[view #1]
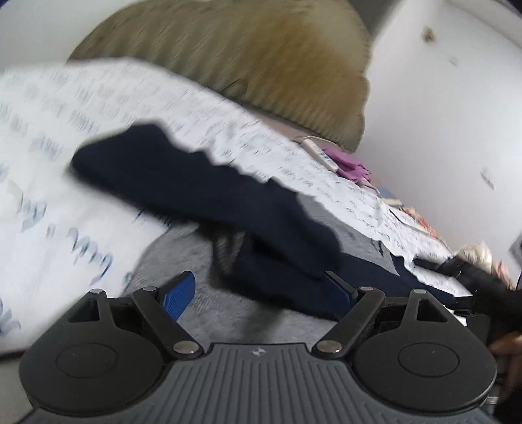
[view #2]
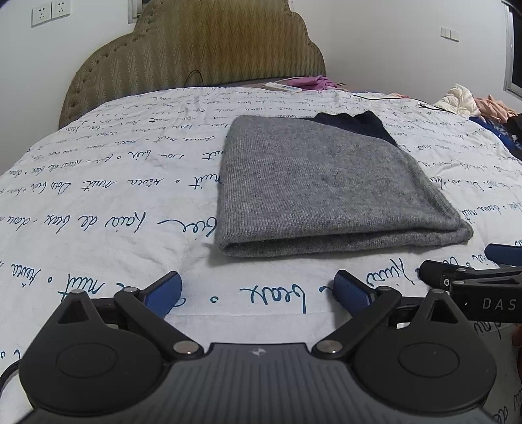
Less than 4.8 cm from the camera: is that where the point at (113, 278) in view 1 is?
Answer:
No.
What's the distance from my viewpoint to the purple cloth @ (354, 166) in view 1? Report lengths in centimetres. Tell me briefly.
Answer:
92.0 cm.
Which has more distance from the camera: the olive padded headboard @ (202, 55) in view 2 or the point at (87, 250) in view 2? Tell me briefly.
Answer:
The olive padded headboard @ (202, 55) in view 2 lies farther out.
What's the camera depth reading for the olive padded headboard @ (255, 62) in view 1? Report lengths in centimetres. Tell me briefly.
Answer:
Depth: 86.6 cm.
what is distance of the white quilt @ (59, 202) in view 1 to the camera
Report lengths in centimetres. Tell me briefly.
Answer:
Depth: 12.0 cm.
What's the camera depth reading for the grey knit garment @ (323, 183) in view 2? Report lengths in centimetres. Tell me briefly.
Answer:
It's 18.2 cm away.
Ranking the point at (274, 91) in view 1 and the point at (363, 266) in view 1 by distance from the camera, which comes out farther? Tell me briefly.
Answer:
That would be the point at (274, 91) in view 1.
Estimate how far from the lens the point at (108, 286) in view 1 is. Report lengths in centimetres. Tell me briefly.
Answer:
The depth is 10.6 cm.
